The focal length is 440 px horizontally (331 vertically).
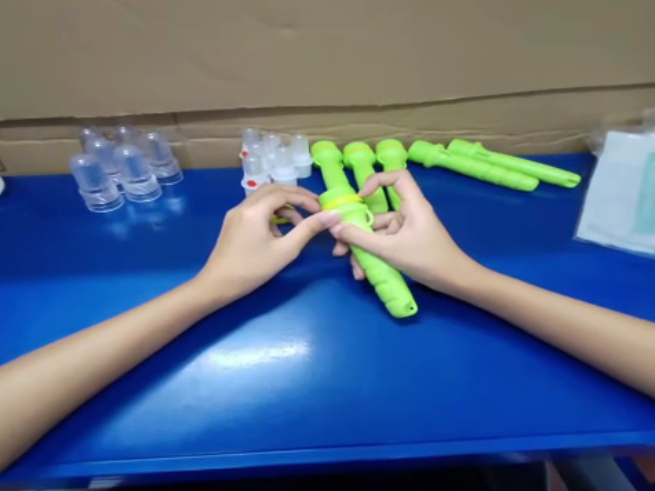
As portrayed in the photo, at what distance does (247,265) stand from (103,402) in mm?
146

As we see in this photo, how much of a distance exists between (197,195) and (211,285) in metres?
0.26

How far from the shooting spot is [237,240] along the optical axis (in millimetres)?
314

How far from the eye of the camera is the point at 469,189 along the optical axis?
0.49m

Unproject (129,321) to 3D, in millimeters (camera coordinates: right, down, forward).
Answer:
(-128, 64, 270)

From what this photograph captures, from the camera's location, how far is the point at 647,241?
1.358 feet

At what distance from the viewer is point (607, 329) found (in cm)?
29.2

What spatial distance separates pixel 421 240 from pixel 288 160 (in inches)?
7.75

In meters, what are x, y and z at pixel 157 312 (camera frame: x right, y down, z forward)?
(-0.112, 0.058, 0.279)

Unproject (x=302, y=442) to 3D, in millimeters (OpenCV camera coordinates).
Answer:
(-16, 155, 263)

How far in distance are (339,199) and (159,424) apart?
0.24m

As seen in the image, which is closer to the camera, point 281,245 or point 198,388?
point 198,388

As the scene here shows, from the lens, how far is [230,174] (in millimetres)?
520

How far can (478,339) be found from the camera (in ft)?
1.07

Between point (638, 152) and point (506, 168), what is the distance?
145 millimetres

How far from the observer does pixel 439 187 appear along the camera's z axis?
0.49 meters

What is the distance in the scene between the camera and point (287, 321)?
33.2 centimetres

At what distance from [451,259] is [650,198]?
0.27 m

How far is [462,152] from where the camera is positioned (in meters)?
0.49
